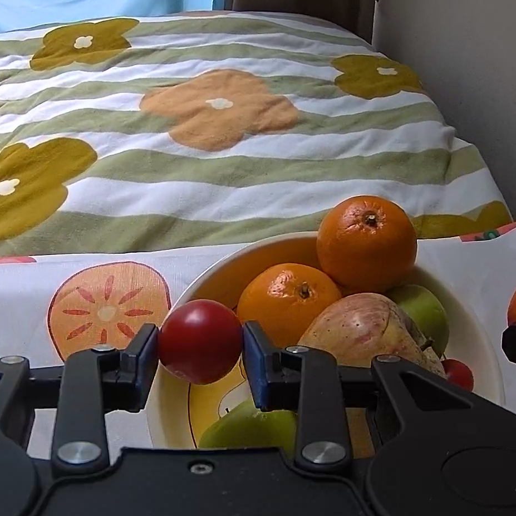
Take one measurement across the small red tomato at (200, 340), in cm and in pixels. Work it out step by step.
Actual size ≈ 3.0 cm
Endpoints: (182, 378), (219, 302)
Size in pixels = √((219 - 182)² + (378 - 302)²) = 85 px
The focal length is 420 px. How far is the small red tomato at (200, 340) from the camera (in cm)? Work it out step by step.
Depth = focal length · actual size / size in pixels = 420 · 3.0 / 85 = 14.8 cm
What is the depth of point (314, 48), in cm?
92.9
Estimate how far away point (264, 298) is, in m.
0.210
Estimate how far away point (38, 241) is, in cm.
51.7
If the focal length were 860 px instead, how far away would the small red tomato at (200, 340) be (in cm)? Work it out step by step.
Depth = focal length · actual size / size in pixels = 860 · 3.0 / 85 = 30.4 cm
